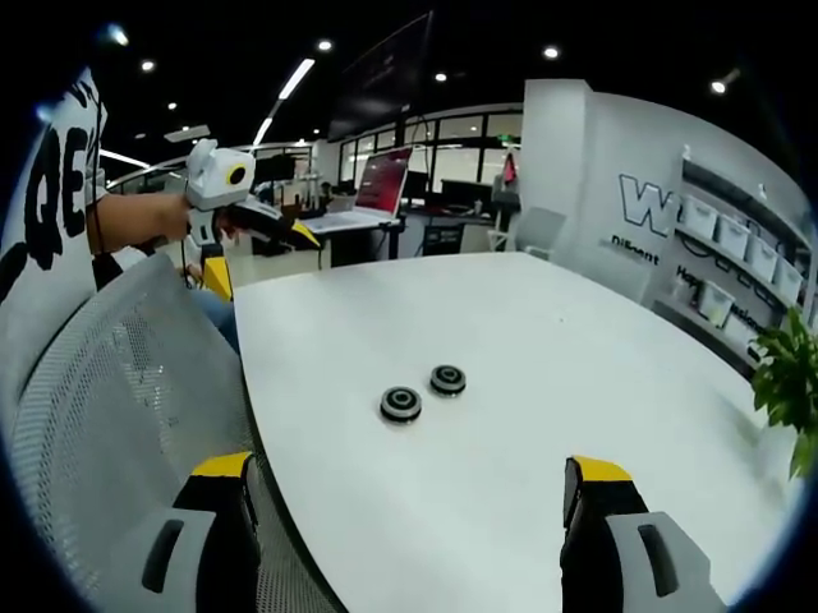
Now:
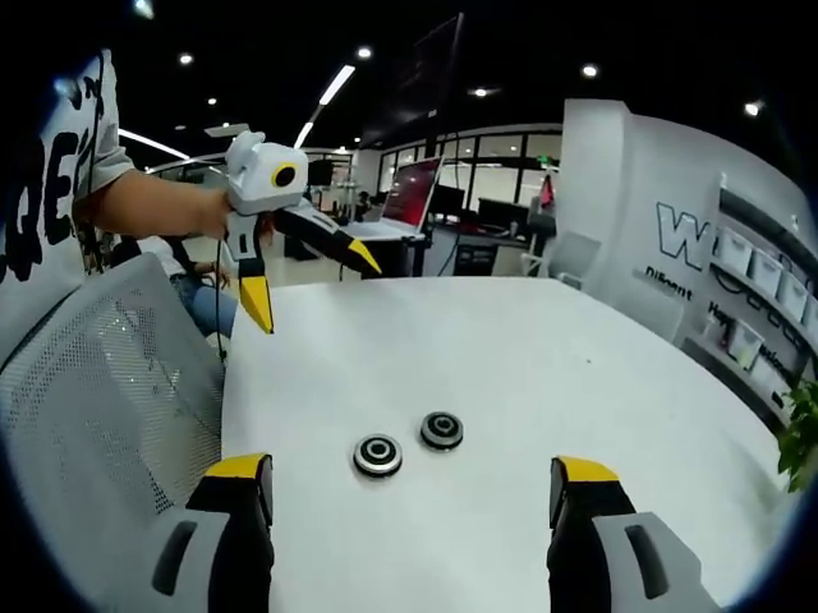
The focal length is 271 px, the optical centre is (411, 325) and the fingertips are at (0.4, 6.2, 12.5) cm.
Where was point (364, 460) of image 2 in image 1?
[391, 407]
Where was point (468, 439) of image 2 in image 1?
[470, 385]
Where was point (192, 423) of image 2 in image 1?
[218, 408]
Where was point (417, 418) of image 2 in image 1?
[426, 371]
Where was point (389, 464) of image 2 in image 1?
[412, 409]
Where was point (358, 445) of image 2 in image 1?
[383, 396]
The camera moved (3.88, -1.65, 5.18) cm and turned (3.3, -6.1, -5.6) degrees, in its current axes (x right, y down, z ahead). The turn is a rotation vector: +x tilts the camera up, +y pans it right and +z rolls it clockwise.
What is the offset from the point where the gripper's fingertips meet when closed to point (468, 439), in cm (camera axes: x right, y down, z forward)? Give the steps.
In image 1: (470, 385)
Lens distortion: too large to triangulate
Depth by eye: about 26.2 cm
Right of the camera: about 6.0 cm
Down from the camera: about 12.0 cm
From the fingertips = (right, down, depth) - fingertips = (6.0, 12.0, 26.2) - (0.4, 6.2, 12.5) = (5.6, 5.8, 13.7) cm
Between the fingers? no
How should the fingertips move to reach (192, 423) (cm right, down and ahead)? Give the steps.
In image 1: (218, 408)
Lens distortion: too large to triangulate
Depth by eye: about 19.1 cm
Right of the camera: about -21.8 cm
Down from the camera: about 9.7 cm
From the fingertips = (right, down, depth) - fingertips = (-21.8, 9.7, 19.1) - (0.4, 6.2, 12.5) = (-22.2, 3.5, 6.6) cm
Between the fingers? no
